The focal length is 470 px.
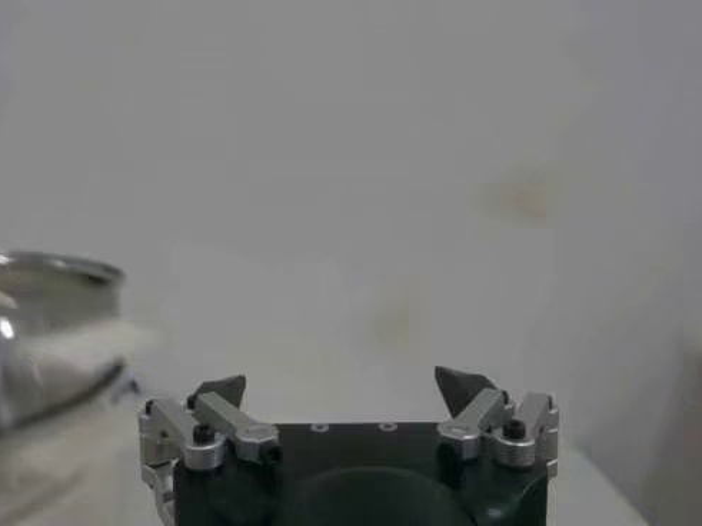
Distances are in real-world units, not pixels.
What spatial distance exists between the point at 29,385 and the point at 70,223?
485mm

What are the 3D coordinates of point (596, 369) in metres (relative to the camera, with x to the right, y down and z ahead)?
(0.325, 0.141, 0.640)

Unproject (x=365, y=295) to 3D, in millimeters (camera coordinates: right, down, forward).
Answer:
(18, 44, 647)

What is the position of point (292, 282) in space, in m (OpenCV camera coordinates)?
(-0.082, 0.027, 0.650)

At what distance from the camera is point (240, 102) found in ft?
2.10

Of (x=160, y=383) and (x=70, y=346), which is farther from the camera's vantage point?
(x=160, y=383)

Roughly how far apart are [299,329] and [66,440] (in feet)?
1.30

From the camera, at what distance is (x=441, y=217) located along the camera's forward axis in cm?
63.5

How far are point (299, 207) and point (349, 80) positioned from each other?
18.1cm

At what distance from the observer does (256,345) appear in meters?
0.66

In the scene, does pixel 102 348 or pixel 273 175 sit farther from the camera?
pixel 273 175

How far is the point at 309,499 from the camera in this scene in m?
0.13

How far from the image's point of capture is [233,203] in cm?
65.1

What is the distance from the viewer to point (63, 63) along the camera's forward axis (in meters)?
0.65

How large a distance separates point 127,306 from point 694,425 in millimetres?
790

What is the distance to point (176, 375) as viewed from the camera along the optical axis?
665mm

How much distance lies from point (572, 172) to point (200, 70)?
1.683ft

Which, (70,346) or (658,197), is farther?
(658,197)

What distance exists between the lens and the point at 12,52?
65.1 centimetres

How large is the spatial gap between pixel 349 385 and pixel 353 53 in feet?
1.47

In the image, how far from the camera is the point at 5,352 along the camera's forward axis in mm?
244
